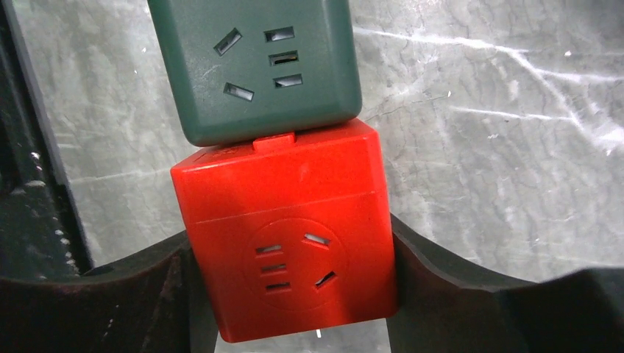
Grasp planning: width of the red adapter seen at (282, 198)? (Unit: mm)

approximately 57 mm

